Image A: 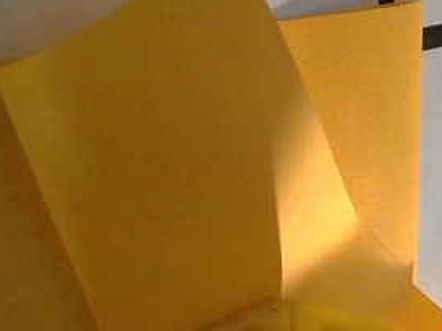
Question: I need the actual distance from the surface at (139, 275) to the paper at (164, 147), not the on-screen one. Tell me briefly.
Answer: Estimated: 15 mm.

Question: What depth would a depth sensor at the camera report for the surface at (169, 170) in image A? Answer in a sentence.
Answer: That's 76 mm.

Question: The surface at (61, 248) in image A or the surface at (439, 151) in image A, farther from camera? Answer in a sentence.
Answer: It's the surface at (439, 151) in image A.

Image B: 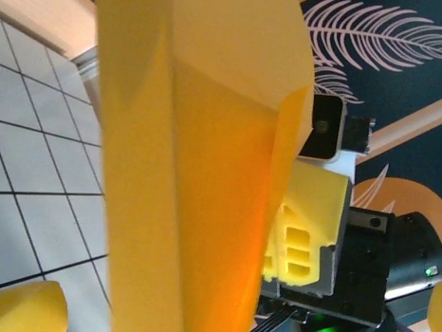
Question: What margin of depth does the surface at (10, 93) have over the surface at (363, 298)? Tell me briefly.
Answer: About 343 mm further away.

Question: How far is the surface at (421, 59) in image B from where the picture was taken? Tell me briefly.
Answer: 684 mm.

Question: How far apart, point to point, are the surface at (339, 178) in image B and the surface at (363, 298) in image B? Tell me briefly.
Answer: About 74 mm.

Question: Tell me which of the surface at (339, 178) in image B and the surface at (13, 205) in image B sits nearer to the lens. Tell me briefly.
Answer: Going with the surface at (339, 178) in image B.

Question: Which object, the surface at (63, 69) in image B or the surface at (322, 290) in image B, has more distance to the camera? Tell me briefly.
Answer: The surface at (63, 69) in image B.

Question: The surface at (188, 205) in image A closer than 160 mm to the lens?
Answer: Yes

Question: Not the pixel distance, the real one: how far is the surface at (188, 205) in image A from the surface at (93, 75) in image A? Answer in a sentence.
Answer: I get 21 mm.

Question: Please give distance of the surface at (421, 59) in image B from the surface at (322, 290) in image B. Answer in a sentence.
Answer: My estimate is 666 mm.

